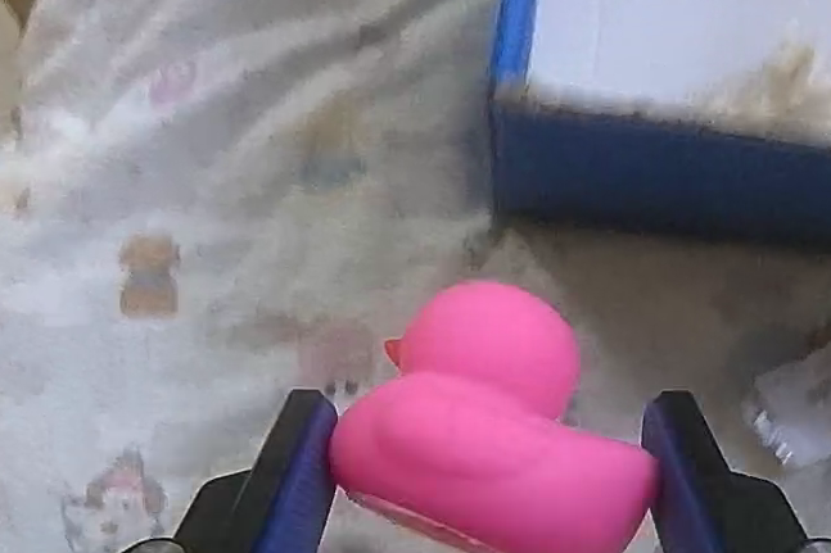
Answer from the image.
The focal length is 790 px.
Seen from the camera, the pink duck lies at a depth of 9.9 cm.
Measured across, the pink duck comes to 4.0 cm.
